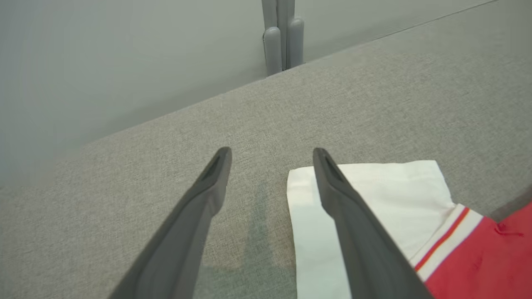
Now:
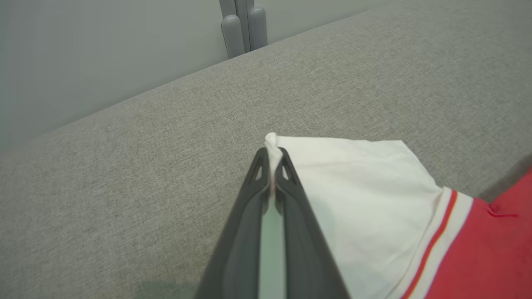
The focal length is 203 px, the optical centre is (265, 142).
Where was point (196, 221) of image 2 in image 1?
[253, 208]
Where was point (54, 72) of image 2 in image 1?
[120, 73]
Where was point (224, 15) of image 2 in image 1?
[266, 26]
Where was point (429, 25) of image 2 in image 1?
[461, 51]
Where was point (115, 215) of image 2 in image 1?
hidden
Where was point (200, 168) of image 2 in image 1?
[256, 168]
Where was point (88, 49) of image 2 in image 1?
[149, 55]
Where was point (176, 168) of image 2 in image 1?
[237, 167]
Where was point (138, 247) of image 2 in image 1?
[210, 223]
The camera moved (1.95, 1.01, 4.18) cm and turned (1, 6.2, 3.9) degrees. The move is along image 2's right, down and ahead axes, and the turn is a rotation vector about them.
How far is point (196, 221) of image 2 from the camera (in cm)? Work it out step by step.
Same point in image 1: (253, 208)
Lens distortion: small
With the camera's turn undone = (253, 208) rotated by (-1, -6.2, -3.9) degrees = (235, 214)
Disparity in x = 235 − 196 = 39 px
Pixels from centre = 235 − 265 = -30 px
Depth = (focal length × move right − pixels from centre × move ahead) / disparity = (203 × 1.95 − (-30) × 4.18) / 39 = (395.85 − (-125.4)) / 39 = 521.25 / 39 = 13.4 cm
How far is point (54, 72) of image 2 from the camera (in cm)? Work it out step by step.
Same point in image 1: (120, 73)
Lens distortion: too large to triangulate
Depth by eye ≈ 34.3 cm
